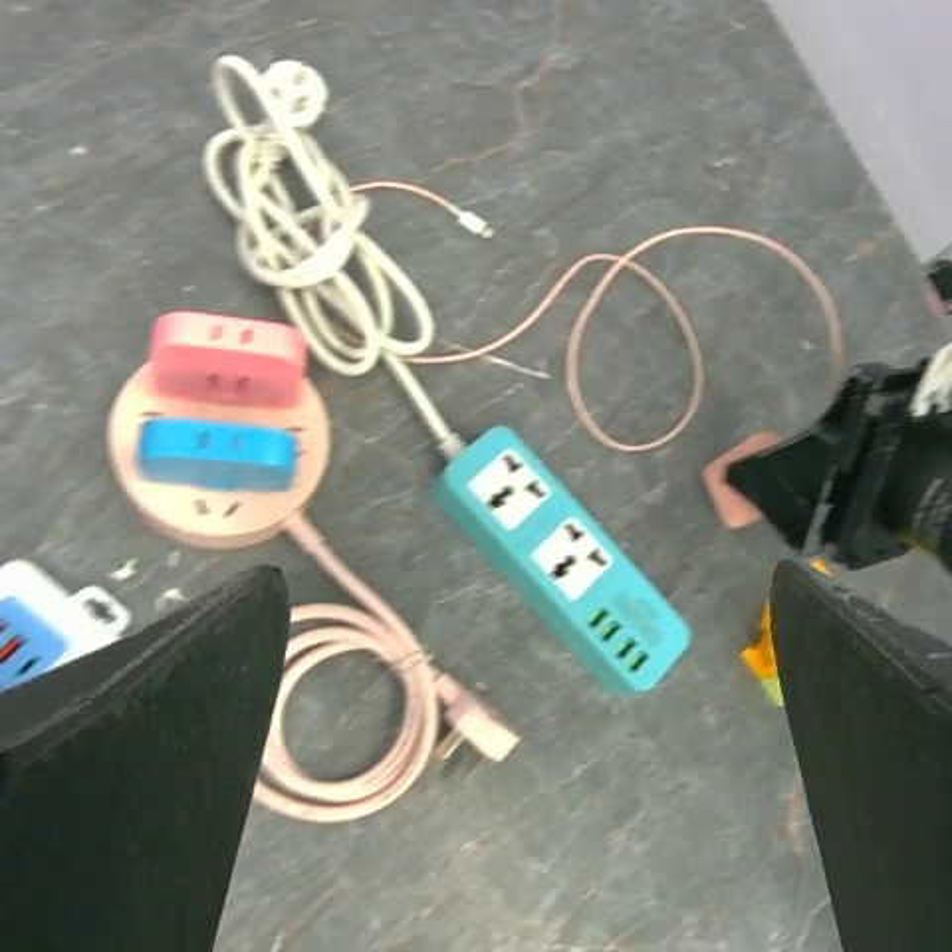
Which is closer to the gripper's fingertips, the teal power strip seen at x=590, y=594 or the blue plastic plug seen at x=229, y=457?
Answer: blue plastic plug
In the camera image, which side of the pink plastic plug seen at x=229, y=361 is the gripper on: left or right?
Answer: right
Ignoring horizontal offset, is the pink plastic plug seen at x=229, y=361 down or up from the teal power strip seen at x=590, y=594 in the frame?
Answer: up
